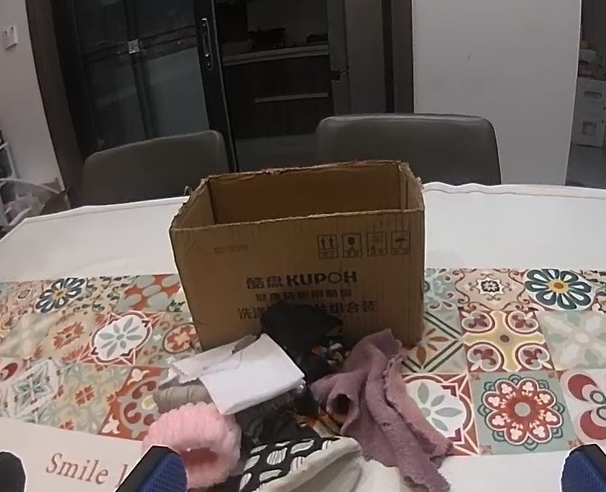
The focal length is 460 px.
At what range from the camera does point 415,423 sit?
33.7cm

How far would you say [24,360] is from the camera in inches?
20.89

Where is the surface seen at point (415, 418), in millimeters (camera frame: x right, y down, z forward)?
(91, 142, 349)

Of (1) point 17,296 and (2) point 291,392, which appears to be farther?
(1) point 17,296

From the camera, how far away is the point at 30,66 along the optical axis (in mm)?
1698

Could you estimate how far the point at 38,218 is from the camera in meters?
1.015

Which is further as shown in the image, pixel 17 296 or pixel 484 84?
pixel 484 84

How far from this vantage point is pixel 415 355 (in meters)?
0.446

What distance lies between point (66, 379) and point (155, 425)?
0.217 metres

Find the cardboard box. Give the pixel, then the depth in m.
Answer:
(303,258), 0.411 m

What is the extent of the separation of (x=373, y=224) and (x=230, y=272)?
0.140 meters

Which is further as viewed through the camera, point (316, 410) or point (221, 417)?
point (316, 410)

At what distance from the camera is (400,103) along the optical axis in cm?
156.0

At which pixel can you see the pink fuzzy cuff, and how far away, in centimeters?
(189, 447), 31.7 centimeters

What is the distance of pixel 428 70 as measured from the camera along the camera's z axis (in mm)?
1483

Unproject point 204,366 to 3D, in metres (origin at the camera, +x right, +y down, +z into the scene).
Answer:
(-0.099, 0.115, 0.432)

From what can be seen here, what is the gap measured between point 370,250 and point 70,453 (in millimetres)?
360

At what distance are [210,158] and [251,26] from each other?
327.5 centimetres

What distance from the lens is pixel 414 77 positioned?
150.5 cm
